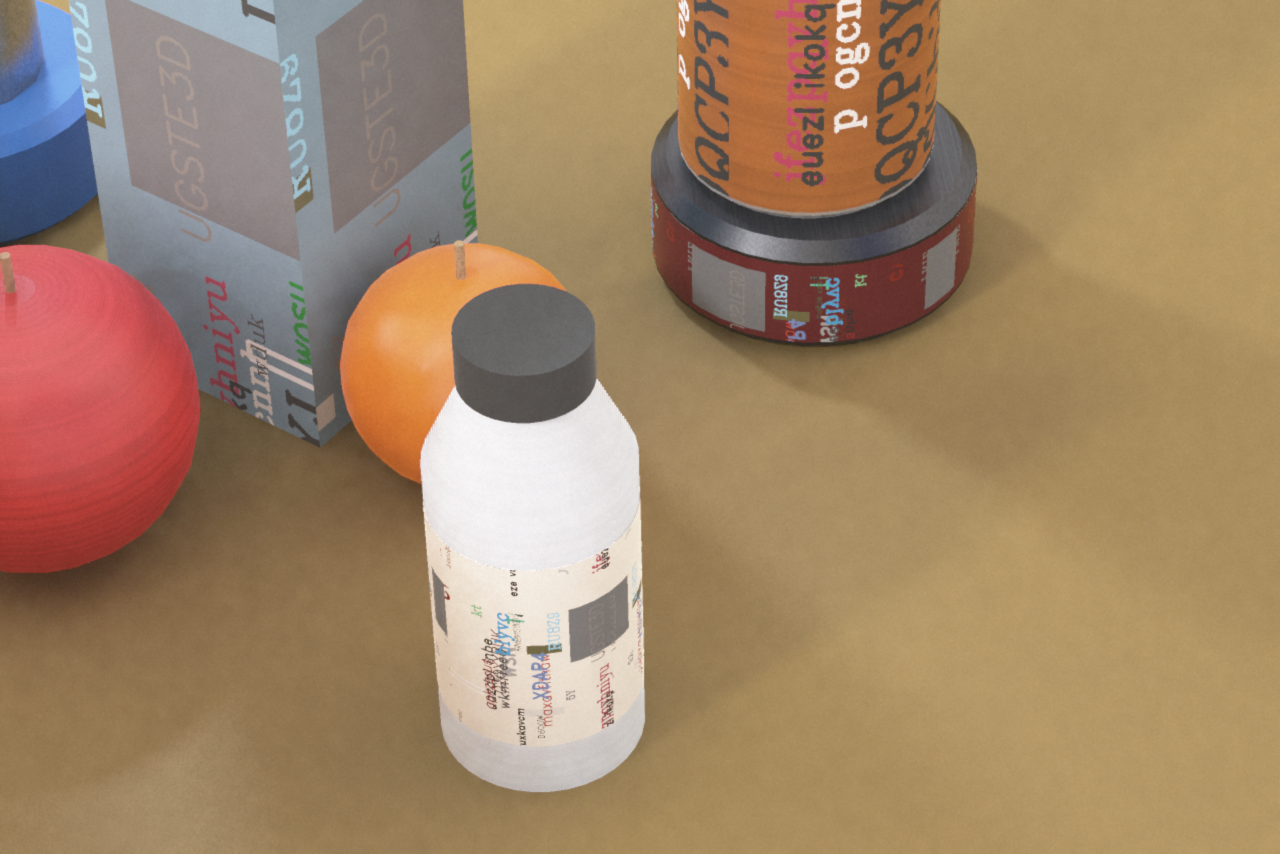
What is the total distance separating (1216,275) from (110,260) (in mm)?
288

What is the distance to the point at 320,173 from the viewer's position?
81.9 centimetres

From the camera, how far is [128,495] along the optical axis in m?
0.803

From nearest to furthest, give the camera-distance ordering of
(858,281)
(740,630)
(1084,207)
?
(740,630), (858,281), (1084,207)

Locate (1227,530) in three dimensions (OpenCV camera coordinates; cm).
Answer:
(14.2, 2.5, 83.9)

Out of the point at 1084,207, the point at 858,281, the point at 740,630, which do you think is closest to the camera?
the point at 740,630

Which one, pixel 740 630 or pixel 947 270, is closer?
pixel 740 630

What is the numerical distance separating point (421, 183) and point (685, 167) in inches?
2.95

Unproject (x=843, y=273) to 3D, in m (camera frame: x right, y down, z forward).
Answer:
(0.051, -0.039, 0.872)

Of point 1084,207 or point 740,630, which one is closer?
point 740,630

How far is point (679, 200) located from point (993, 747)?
17.9 cm

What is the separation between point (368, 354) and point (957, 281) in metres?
0.167

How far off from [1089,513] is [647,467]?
0.359 ft

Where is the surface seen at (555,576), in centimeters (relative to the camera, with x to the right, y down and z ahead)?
(-1.8, 3.2, 73.5)

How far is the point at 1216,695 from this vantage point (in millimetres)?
797

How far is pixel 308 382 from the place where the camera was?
2.798 feet

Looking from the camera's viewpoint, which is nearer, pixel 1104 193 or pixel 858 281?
pixel 858 281

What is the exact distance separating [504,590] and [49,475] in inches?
4.73

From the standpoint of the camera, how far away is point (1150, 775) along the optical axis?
0.779m

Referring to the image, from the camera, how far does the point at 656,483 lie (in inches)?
33.66

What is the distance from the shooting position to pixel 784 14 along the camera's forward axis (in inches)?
32.73

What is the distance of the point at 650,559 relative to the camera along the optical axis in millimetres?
835

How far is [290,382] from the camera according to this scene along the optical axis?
857mm
